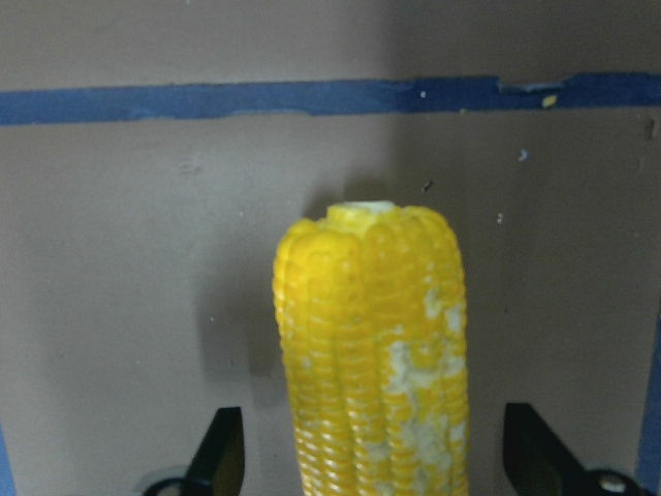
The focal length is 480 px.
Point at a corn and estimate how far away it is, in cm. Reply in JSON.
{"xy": [370, 300], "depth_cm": 11.3}
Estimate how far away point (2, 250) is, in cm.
15.5
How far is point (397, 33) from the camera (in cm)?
14.0
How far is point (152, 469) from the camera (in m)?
0.176
